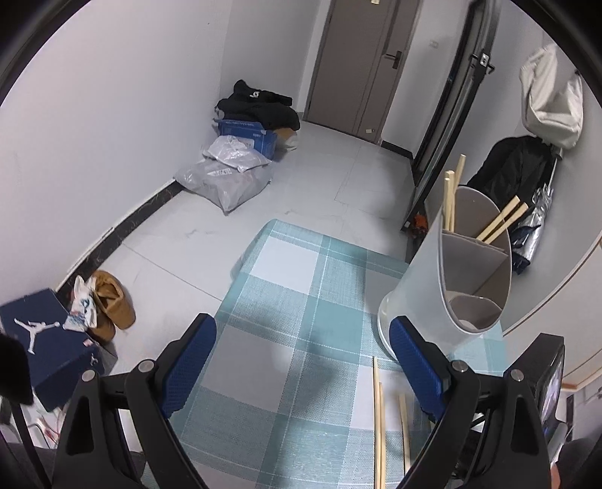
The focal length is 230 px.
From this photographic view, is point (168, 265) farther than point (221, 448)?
Yes

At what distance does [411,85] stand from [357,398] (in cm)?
250.4

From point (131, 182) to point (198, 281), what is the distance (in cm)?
50.3

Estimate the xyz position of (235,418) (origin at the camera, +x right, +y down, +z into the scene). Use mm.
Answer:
(-57, 143, 164)

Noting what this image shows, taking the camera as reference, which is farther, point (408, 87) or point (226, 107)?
point (408, 87)

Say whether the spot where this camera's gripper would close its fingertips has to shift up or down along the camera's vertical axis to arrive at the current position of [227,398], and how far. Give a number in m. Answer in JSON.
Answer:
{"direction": "down", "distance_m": 0.094}

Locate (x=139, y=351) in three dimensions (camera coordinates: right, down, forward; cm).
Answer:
(-47.3, 27.8, 52.2)

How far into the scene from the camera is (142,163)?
2.389 feet

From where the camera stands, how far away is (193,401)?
0.163 metres

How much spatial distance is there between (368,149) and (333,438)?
2.293 m

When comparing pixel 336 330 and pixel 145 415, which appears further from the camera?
pixel 336 330

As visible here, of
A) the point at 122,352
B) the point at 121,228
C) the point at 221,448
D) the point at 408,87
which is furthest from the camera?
the point at 408,87

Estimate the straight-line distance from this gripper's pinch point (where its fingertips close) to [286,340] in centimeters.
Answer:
11.2

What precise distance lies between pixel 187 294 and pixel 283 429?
0.632 m

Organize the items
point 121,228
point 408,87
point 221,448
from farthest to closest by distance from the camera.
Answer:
point 408,87
point 121,228
point 221,448

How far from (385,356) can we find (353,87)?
8.087 ft

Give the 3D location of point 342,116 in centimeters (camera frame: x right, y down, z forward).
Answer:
(45.1, -148.2, 210.7)

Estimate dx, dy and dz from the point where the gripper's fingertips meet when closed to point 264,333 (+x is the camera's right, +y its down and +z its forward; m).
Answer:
(-0.037, 0.045, 0.098)

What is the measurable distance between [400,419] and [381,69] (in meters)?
2.536

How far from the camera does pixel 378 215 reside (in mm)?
1204

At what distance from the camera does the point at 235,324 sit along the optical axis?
228 mm

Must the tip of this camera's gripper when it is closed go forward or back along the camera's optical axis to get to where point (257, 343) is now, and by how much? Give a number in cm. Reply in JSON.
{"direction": "forward", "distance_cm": 8.9}

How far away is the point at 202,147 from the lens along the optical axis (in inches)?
41.10

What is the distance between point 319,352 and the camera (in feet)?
0.744

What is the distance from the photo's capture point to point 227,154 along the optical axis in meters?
1.034

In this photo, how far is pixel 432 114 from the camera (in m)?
1.715

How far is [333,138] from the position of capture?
1.978 m
